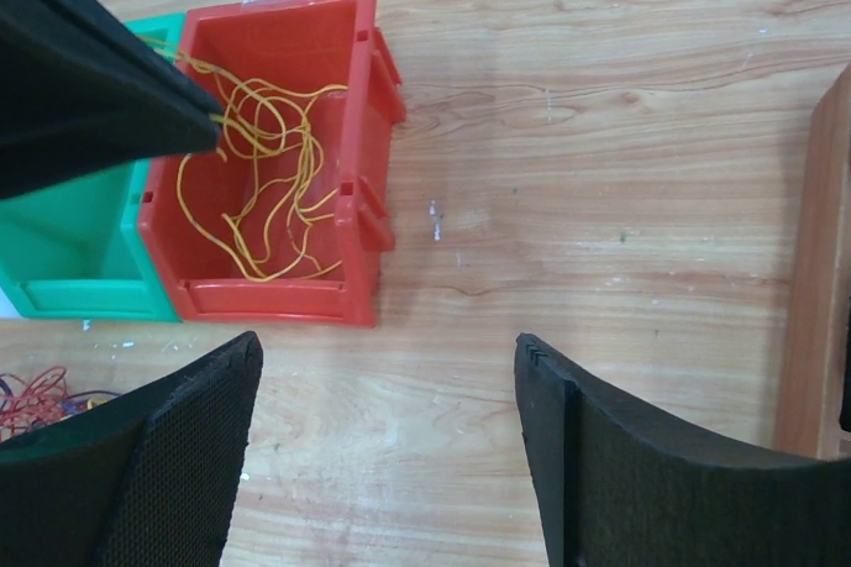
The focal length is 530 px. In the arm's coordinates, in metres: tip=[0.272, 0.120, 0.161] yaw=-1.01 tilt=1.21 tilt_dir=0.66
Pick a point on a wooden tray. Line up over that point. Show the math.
Wooden tray: at (831, 239)
Spot straight below the gripper: (470, 404)
Error right in the image: about 0.164 m
Error up in the image: about 0.060 m
Image right, in the arm's axes = (cos(yaw), sin(yaw)) = (cos(-1.01), sin(-1.01)) = (0.532, -0.847)
Image up, in the arm's axes = (-sin(yaw), cos(yaw)) = (0.847, 0.532)
Move = error right * image right + error up * image up = 0.164 * (0.532, -0.847) + 0.060 * (0.847, 0.532) = (0.138, -0.107) m
New position = tip + move = (0.272, 0.120) + (0.138, -0.107) = (0.410, 0.013) m
Length of the move = sqrt(0.138^2 + (-0.107)^2) = 0.175 m
Lined up already (within 0.02 m)? 0.175 >= 0.02, so no
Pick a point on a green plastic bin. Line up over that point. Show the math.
Green plastic bin: at (53, 237)
Spot straight below the gripper: (470, 404)
Error right in the image: about -0.273 m
Error up in the image: about 0.111 m
Image right, in the arm's axes = (cos(yaw), sin(yaw)) = (cos(-1.01), sin(-1.01)) = (0.532, -0.847)
Image up, in the arm's axes = (-sin(yaw), cos(yaw)) = (0.847, 0.532)
Move = error right * image right + error up * image up = -0.273 * (0.532, -0.847) + 0.111 * (0.847, 0.532) = (-0.051, 0.290) m
New position = tip + move = (0.272, 0.120) + (-0.051, 0.290) = (0.221, 0.410) m
Length of the move = sqrt((-0.051)^2 + 0.290^2) = 0.294 m
Lined up already (within 0.02 m)? 0.294 >= 0.02, so no
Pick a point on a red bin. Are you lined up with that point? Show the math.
Red bin: at (304, 41)
Spot straight below the gripper: (470, 404)
Error right in the image: about -0.084 m
Error up in the image: about 0.209 m
Image right, in the arm's axes = (cos(yaw), sin(yaw)) = (cos(-1.01), sin(-1.01)) = (0.532, -0.847)
Image up, in the arm's axes = (-sin(yaw), cos(yaw)) = (0.847, 0.532)
Move = error right * image right + error up * image up = -0.084 * (0.532, -0.847) + 0.209 * (0.847, 0.532) = (0.132, 0.182) m
New position = tip + move = (0.272, 0.120) + (0.132, 0.182) = (0.404, 0.302) m
Length of the move = sqrt(0.132^2 + 0.182^2) = 0.225 m
Lined up (within 0.02 m)? 0.225 >= 0.02, so no
